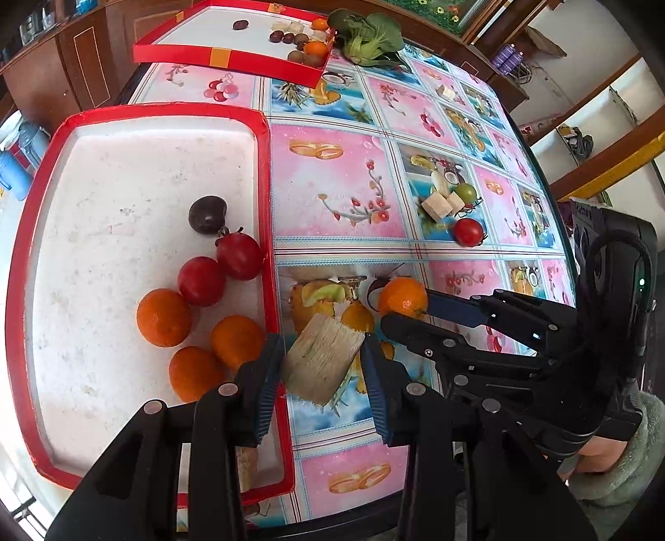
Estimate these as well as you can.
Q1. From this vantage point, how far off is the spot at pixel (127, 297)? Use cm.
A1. It's roughly 13.3cm from the lens.

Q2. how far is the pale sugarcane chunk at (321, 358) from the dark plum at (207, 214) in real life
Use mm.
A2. Somewhere around 120mm.

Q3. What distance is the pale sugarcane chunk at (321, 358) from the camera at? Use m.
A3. I'd estimate 0.099m.

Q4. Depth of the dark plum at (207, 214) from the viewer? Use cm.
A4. I'd estimate 15.4cm.

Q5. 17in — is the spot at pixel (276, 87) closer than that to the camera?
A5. Yes

